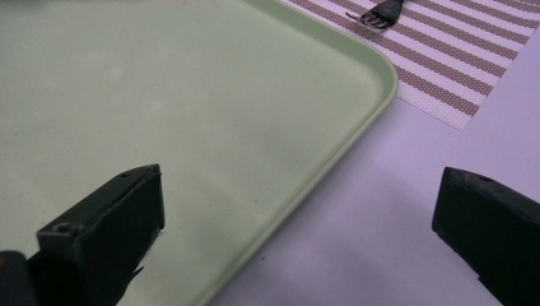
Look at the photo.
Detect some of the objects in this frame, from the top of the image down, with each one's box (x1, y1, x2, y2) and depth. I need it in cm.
striped placemat: [283, 0, 540, 130], 19.2 cm
green tray: [0, 0, 397, 306], 16.7 cm

